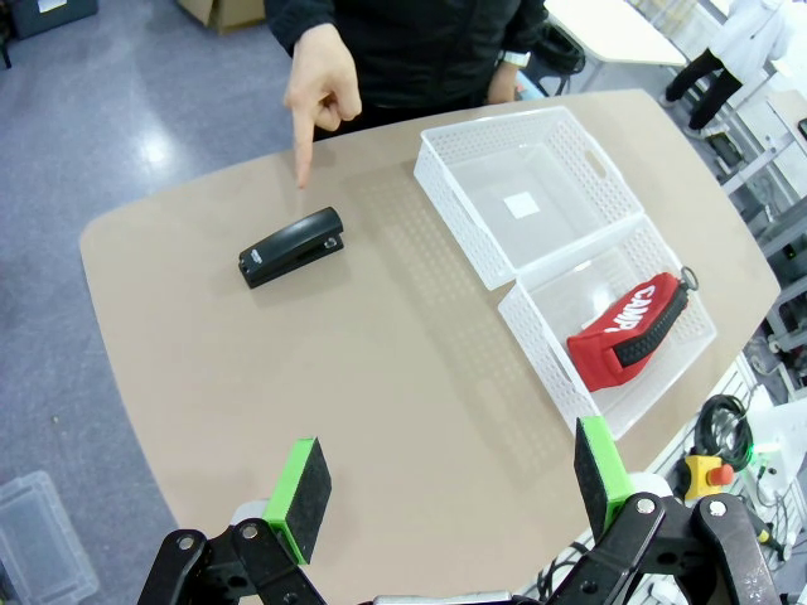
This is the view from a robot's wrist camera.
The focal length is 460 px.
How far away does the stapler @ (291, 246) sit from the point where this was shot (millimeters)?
About 460 millimeters

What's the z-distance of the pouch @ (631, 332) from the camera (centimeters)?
About 48.6 centimeters

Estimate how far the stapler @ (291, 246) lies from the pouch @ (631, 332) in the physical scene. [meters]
About 0.390 meters

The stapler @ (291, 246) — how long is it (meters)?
About 0.118 meters

